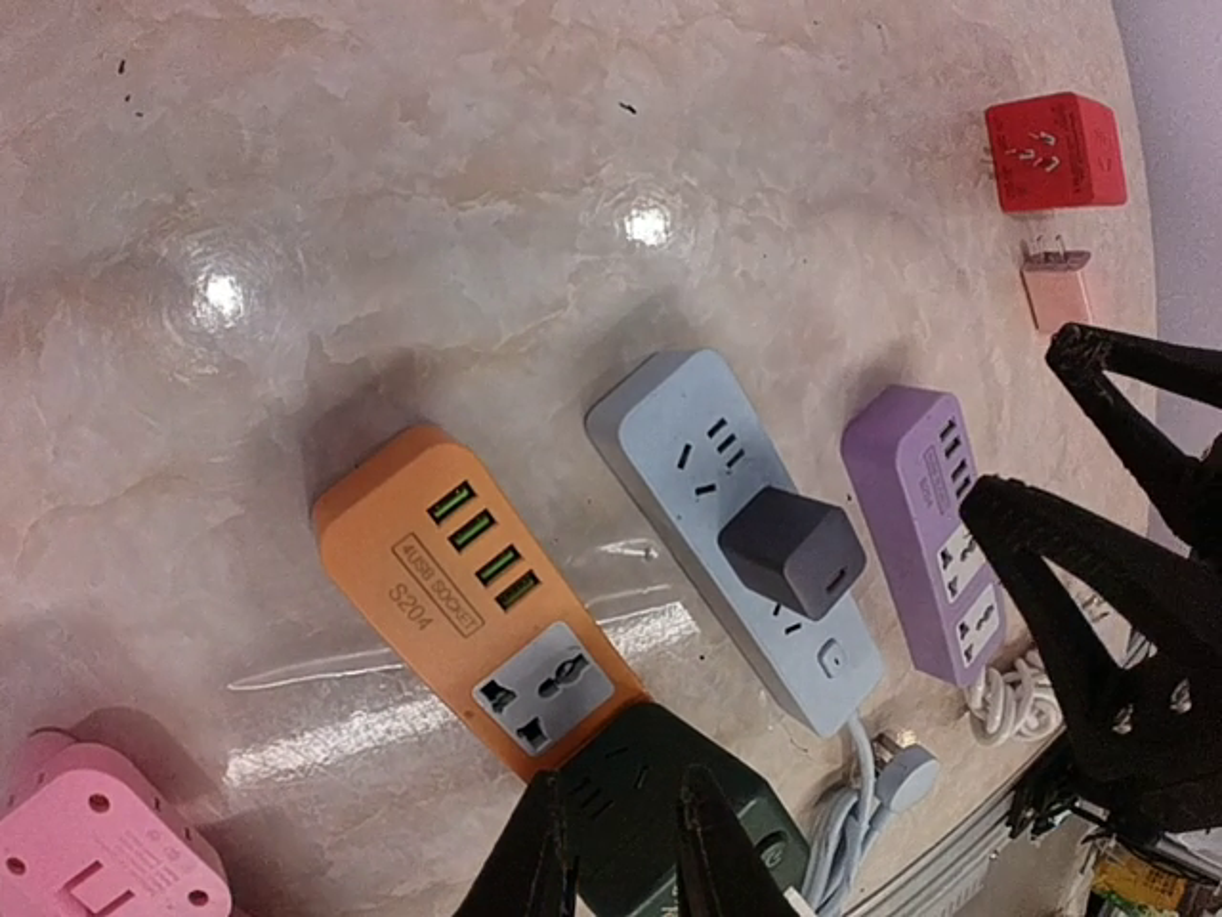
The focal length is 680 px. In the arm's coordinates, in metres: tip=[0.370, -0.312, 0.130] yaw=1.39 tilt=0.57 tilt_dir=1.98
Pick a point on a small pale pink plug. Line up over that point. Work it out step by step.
Small pale pink plug: pixel (1056, 291)
Going straight down, the gripper lands at: (460, 611)
Offset right in the image ≈ 0.330 m
Offset up in the image ≈ 0.106 m
Image right, in the arm's axes = (cos(yaw), sin(yaw)) = (cos(1.39), sin(1.39)) = (0.180, 0.984)
Image up, in the arm's axes = (-sin(yaw), cos(yaw)) = (-0.984, 0.180)
Move = offset right × image right + offset up × image up = 0.330 × (0.180, 0.984) + 0.106 × (-0.984, 0.180) = (-0.045, 0.344) m
Target = tip + move = (0.370, -0.312) + (-0.045, 0.344) = (0.325, 0.032) m
Length of the move = √((-0.045)² + 0.344²) = 0.347 m
Lined up already (within 0.02 m)? 0.347 ≥ 0.02, so no
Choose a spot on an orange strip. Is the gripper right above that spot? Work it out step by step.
Orange strip: pixel (468, 574)
Going straight down, the gripper lands at: (460, 611)
Offset right in the image ≈ 0.003 m
Offset up in the image ≈ 0.010 m
Image right, in the arm's axes = (cos(yaw), sin(yaw)) = (cos(1.39), sin(1.39)) = (0.180, 0.984)
Image up, in the arm's axes = (-sin(yaw), cos(yaw)) = (-0.984, 0.180)
Move = offset right × image right + offset up × image up = 0.003 × (0.180, 0.984) + 0.010 × (-0.984, 0.180) = (-0.009, 0.005) m
Target = tip + move = (0.370, -0.312) + (-0.009, 0.005) = (0.361, -0.307) m
Length of the move = √((-0.009)² + 0.005²) = 0.010 m
Lined up (within 0.02 m)? 0.010 < 0.02, so yes
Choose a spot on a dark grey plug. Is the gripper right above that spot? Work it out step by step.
Dark grey plug: pixel (793, 551)
Going straight down, the gripper lands at: (460, 611)
Offset right in the image ≈ 0.088 m
Offset up in the image ≈ 0.010 m
Image right, in the arm's axes = (cos(yaw), sin(yaw)) = (cos(1.39), sin(1.39)) = (0.180, 0.984)
Image up, in the arm's axes = (-sin(yaw), cos(yaw)) = (-0.984, 0.180)
Move = offset right × image right + offset up × image up = 0.088 × (0.180, 0.984) + 0.010 × (-0.984, 0.180) = (0.006, 0.088) m
Target = tip + move = (0.370, -0.312) + (0.006, 0.088) = (0.376, -0.224) m
Length of the move = √(0.006² + 0.088²) = 0.088 m
Lined up (within 0.02 m)? 0.088 ≥ 0.02, so no
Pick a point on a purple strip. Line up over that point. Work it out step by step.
Purple strip: pixel (917, 516)
Going straight down, the gripper lands at: (460, 611)
Offset right in the image ≈ 0.187 m
Offset up in the image ≈ 0.001 m
Image right, in the arm's axes = (cos(yaw), sin(yaw)) = (cos(1.39), sin(1.39)) = (0.180, 0.984)
Image up, in the arm's axes = (-sin(yaw), cos(yaw)) = (-0.984, 0.180)
Move = offset right × image right + offset up × image up = 0.187 × (0.180, 0.984) + 0.001 × (-0.984, 0.180) = (0.033, 0.184) m
Target = tip + move = (0.370, -0.312) + (0.033, 0.184) = (0.403, -0.128) m
Length of the move = √(0.033² + 0.184²) = 0.187 m
Lined up already (within 0.02 m)? 0.187 ≥ 0.02, so no
